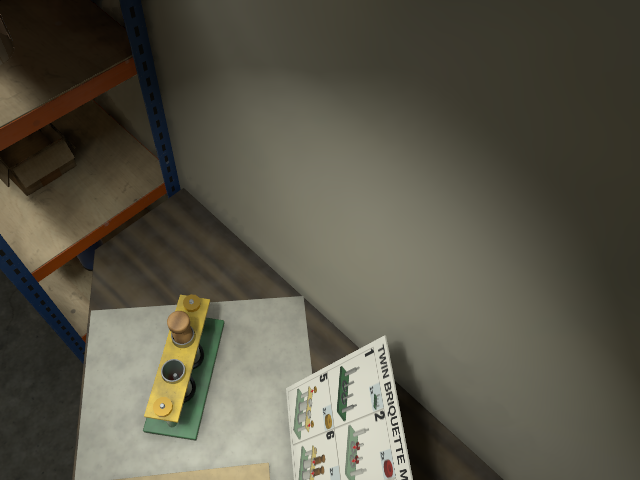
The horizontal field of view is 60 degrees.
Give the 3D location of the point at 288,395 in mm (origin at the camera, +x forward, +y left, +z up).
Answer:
(1081, 62, -306)

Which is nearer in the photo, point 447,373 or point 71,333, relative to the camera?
point 447,373

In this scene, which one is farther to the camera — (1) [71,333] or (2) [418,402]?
(1) [71,333]

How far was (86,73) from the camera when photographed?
0.94 meters

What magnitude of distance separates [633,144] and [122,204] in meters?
1.06

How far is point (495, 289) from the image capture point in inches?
28.06

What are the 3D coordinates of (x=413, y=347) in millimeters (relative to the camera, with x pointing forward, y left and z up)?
(987, -168, -193)

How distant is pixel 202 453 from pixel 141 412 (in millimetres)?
142

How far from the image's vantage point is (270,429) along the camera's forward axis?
105.7 cm

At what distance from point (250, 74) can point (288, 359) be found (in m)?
0.58

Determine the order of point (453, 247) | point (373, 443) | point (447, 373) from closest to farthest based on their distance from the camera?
point (453, 247) < point (373, 443) < point (447, 373)

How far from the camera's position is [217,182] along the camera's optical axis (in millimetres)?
1164

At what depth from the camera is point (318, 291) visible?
44.89 inches

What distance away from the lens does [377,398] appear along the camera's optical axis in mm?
875

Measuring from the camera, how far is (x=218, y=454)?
1.02 metres

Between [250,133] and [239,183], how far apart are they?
180mm

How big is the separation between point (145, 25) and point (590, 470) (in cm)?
100.8

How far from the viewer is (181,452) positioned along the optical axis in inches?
40.19

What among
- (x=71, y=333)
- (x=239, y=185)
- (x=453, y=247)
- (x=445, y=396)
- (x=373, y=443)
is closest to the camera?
(x=453, y=247)

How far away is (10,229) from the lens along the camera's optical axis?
119.1cm

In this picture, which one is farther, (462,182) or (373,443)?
(373,443)

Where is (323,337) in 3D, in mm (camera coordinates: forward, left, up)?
(1162, -7, -206)

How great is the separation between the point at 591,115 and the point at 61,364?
1.89m
